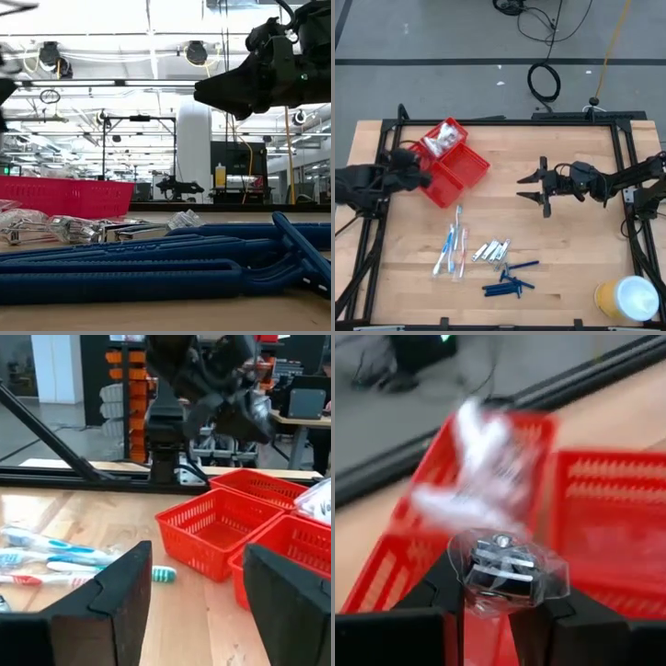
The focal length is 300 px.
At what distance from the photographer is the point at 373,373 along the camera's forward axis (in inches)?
90.78

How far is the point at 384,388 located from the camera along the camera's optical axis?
2174 mm

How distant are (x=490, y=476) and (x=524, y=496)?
45 mm

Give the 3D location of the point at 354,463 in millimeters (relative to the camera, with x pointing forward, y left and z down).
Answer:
(1685, 874, -225)

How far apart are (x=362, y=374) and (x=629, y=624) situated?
108.84 inches

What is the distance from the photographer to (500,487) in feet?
0.83

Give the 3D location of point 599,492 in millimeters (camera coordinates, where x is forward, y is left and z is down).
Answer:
(292, -90, -7)

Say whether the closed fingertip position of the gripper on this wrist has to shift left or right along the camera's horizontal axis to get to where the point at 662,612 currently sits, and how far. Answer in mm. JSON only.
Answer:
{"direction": "right", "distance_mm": 107}

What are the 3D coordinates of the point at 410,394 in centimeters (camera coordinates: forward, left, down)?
(208.5, 64.8, -76.8)

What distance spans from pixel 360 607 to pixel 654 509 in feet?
0.86

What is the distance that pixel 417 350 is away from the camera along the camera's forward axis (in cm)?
220.2

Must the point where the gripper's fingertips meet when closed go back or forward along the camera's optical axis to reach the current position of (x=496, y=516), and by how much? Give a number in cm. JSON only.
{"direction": "forward", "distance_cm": 10.2}

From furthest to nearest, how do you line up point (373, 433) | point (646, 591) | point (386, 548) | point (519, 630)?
point (373, 433) → point (386, 548) → point (646, 591) → point (519, 630)

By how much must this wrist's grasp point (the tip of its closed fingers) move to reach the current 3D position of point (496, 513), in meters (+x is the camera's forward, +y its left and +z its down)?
(0.104, -0.002, -0.011)

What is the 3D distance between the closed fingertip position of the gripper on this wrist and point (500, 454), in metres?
0.15

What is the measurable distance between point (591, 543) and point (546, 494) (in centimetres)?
7.0

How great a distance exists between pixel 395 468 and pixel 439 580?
0.28m

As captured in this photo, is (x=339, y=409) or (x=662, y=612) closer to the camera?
(x=662, y=612)

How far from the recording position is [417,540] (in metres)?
0.22

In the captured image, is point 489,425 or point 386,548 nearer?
point 386,548

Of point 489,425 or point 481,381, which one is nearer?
point 489,425

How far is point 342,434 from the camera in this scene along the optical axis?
1881mm

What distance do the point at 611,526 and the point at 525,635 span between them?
22.6 cm

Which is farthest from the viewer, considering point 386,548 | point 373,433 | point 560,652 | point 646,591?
point 373,433

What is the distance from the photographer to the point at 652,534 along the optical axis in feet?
0.90

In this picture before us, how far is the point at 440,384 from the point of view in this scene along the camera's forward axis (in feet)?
6.95

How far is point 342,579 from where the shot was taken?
0.27 metres
